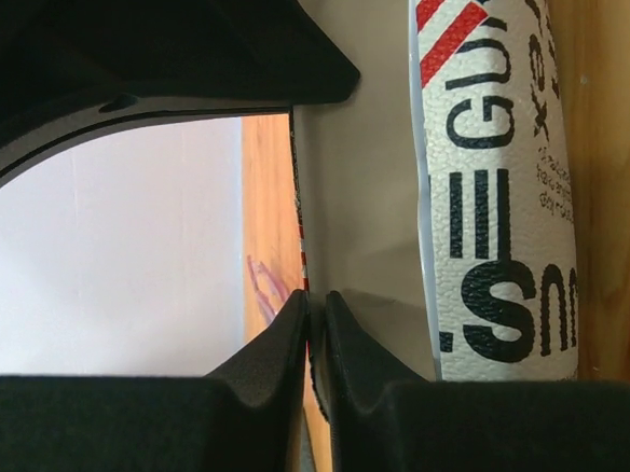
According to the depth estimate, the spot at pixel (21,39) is 9.3 centimetres from the camera.
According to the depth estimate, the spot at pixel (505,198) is 8.1 centimetres from the camera.
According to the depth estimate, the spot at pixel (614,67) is 10.2 centimetres from the camera.
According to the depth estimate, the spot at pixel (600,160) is 10.6 centimetres from the camera.
